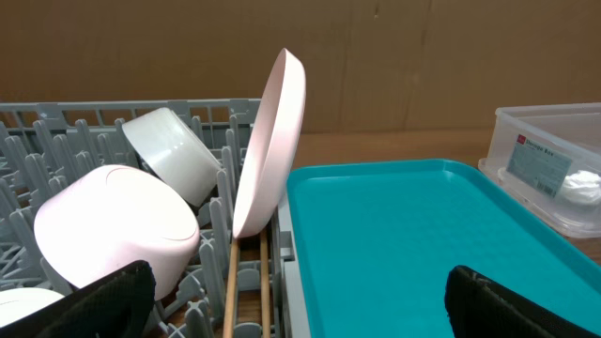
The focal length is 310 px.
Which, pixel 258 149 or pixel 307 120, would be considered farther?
pixel 307 120

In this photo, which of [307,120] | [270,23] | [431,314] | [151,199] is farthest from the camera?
[307,120]

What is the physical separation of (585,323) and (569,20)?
0.585 meters

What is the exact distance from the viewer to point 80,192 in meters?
0.207

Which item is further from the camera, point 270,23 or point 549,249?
point 270,23

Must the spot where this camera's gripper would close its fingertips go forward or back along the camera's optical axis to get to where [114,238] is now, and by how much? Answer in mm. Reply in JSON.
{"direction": "forward", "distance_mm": 99}

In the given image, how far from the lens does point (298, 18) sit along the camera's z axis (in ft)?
1.684

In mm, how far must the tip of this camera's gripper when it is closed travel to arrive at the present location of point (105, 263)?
161

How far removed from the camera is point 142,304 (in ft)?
0.291

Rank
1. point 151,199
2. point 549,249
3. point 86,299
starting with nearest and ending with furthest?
1. point 86,299
2. point 151,199
3. point 549,249

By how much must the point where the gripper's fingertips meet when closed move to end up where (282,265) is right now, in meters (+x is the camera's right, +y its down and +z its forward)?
(-0.012, 0.030, 0.108)

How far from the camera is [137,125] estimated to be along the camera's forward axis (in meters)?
0.309

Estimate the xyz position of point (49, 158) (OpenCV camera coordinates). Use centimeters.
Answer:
(-36.2, -1.7, 43.4)

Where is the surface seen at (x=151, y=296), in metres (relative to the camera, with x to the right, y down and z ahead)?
(-0.047, 0.039, 0.095)

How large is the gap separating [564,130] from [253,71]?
21.10 inches

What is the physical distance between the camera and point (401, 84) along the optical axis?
0.597m

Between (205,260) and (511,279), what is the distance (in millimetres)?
298

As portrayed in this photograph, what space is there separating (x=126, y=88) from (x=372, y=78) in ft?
1.472

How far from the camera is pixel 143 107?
0.479 m

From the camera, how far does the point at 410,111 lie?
628mm

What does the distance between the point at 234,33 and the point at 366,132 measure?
315mm

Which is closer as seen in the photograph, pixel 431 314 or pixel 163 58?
pixel 431 314

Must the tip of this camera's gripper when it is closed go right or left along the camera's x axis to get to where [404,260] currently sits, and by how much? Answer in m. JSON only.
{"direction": "right", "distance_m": 0.111}

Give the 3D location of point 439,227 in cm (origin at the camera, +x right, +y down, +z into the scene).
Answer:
(16.9, 7.1, 37.4)

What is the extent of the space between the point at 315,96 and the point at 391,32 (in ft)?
0.577

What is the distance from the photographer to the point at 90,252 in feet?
0.627

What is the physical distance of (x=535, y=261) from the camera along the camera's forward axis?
0.327 meters
